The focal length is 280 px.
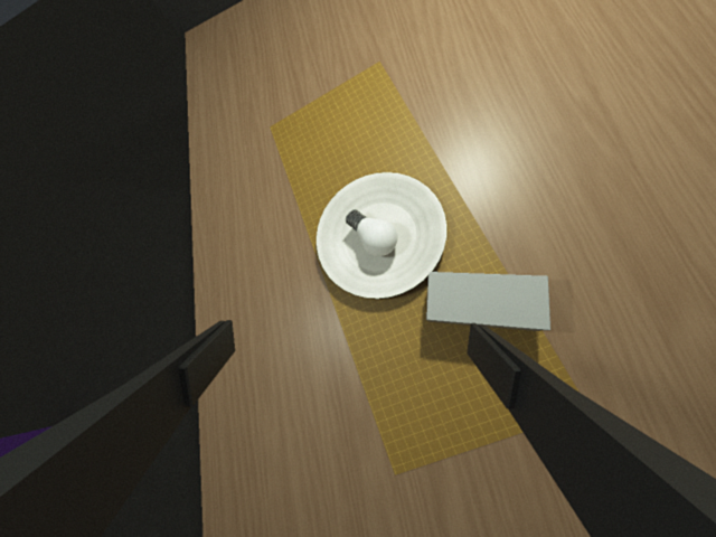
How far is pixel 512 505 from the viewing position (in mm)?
300

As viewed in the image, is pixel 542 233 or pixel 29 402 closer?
pixel 542 233

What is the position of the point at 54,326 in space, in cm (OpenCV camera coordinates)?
(-206.9, 39.2, 188.3)

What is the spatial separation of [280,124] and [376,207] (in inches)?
10.56

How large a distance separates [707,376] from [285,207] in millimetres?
559

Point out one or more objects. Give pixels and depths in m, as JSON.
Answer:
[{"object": "block", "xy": [489, 300], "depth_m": 0.308}, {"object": "plate", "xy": [410, 223], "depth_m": 0.401}, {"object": "bulb", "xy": [373, 233], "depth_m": 0.359}]

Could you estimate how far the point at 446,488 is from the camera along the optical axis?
0.320m

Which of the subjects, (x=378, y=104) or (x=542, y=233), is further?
(x=378, y=104)

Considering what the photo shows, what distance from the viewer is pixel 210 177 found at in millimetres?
540

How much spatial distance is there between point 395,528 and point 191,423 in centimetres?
150.8

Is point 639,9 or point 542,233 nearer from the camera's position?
point 542,233

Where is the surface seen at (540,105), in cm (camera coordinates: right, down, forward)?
(26.0, -23.1, 39.3)

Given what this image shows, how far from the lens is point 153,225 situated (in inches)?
72.50

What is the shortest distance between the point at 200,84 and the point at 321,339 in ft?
2.067

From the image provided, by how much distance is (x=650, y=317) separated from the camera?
30.4 centimetres

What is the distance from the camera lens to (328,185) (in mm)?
460

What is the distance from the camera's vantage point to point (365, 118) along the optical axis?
1.544ft

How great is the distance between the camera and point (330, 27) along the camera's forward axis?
545 mm
